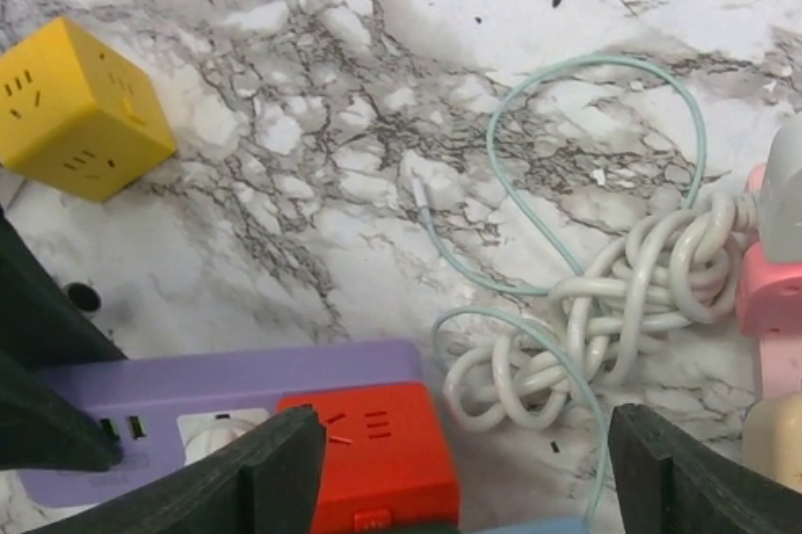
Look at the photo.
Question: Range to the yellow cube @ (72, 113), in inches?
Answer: approx. 11.9 inches

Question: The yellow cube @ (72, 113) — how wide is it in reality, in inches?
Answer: approx. 3.4 inches

